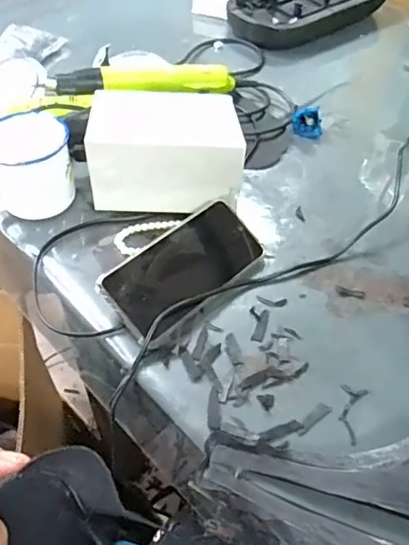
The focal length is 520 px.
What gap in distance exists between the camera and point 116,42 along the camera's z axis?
88.5cm

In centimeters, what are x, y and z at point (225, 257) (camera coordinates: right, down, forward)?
(2.1, -1.5, 52.7)

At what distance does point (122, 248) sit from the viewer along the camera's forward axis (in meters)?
0.55

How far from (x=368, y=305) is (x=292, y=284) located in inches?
3.10

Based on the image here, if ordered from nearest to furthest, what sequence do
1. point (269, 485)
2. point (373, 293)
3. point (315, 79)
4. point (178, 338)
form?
1. point (269, 485)
2. point (178, 338)
3. point (373, 293)
4. point (315, 79)

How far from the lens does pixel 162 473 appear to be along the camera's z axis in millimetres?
483

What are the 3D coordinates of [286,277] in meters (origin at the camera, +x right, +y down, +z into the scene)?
(0.083, 0.005, 0.524)

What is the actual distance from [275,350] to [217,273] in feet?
0.33

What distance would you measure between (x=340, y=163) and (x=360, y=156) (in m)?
0.03

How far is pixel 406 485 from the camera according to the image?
38.3 cm

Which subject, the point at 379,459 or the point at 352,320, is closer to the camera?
the point at 379,459

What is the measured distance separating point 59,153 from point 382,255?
0.35m

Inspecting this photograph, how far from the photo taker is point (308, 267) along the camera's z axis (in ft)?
1.75

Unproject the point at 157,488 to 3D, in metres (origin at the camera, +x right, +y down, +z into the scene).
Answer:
(-0.045, 0.207, 0.484)

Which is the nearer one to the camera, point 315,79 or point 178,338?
point 178,338

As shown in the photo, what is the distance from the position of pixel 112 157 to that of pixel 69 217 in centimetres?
10.6

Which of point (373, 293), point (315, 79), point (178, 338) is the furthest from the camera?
point (315, 79)

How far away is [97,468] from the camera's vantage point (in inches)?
7.65

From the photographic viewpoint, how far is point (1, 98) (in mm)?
667

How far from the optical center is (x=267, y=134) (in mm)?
686

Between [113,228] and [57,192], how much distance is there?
70mm

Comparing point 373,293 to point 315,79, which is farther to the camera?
point 315,79

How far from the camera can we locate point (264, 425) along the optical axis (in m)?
0.42
